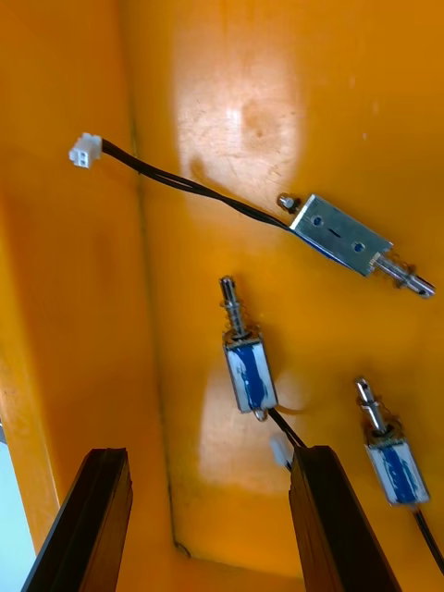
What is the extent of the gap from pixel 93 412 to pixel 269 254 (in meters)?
0.084

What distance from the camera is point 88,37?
0.112 m

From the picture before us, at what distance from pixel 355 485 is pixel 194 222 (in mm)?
134

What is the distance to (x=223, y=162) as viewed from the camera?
13.3 cm

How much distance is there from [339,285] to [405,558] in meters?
0.135

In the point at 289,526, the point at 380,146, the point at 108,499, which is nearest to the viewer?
the point at 108,499

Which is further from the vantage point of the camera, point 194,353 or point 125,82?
point 194,353

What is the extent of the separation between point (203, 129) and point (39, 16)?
58 mm

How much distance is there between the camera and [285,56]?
11.8cm

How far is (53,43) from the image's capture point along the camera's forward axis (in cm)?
9.8

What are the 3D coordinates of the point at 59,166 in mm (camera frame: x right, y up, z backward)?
(-44, 34, -103)

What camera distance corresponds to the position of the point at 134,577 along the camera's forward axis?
5.80 inches

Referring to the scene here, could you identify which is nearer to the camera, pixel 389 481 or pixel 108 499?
pixel 108 499

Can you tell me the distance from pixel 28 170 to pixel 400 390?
148 millimetres

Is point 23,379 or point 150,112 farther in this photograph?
point 150,112

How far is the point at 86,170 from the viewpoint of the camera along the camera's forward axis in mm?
114

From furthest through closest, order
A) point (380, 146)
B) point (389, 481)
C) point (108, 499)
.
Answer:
point (389, 481), point (380, 146), point (108, 499)

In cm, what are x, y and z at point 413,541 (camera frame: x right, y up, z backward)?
(9.0, -11.4, -16.0)

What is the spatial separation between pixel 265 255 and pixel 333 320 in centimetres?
3.6

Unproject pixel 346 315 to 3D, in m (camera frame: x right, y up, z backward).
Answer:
(0.050, -0.011, -0.137)

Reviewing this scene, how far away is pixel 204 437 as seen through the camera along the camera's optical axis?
0.564ft

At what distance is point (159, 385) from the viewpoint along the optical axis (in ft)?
0.555

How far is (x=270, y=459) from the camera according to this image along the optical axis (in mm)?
166
